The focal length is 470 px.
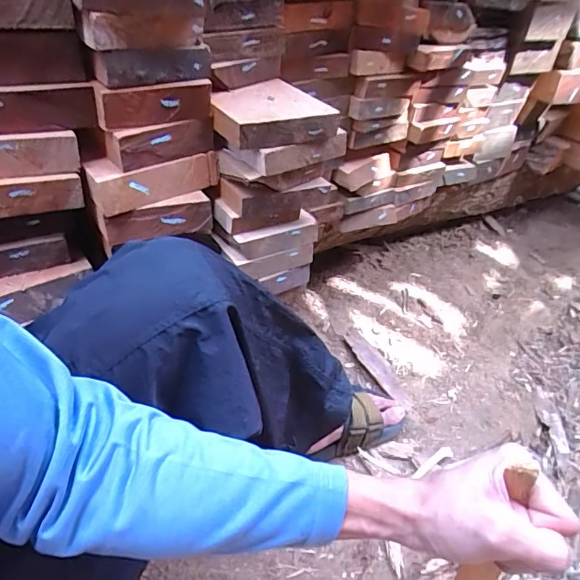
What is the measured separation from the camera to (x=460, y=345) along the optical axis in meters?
1.008

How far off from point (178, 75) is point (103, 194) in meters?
0.150

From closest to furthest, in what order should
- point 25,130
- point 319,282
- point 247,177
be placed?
point 25,130
point 247,177
point 319,282

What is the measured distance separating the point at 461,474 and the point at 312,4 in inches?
22.53

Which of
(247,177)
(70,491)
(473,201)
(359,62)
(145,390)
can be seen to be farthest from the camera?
(473,201)

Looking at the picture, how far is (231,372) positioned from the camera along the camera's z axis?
0.372m

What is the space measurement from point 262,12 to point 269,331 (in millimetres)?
377

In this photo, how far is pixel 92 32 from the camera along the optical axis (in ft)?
1.396

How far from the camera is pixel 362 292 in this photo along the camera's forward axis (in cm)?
105.6

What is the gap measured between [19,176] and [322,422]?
438 mm

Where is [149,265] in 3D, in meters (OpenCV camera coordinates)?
(-0.111, -0.019, 0.371)

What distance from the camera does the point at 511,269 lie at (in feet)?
4.025

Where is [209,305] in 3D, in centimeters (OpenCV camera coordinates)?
(-6.2, 1.2, 36.0)

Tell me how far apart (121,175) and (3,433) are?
324mm

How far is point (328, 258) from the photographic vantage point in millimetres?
1102

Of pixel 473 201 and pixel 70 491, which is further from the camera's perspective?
pixel 473 201

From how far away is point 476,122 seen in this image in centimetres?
91.4

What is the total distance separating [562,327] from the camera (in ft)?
3.753

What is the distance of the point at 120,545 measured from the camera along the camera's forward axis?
294 mm

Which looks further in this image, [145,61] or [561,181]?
[561,181]

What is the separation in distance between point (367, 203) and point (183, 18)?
1.518 feet

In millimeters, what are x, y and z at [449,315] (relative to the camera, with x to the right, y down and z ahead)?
(369, 58, 1076)
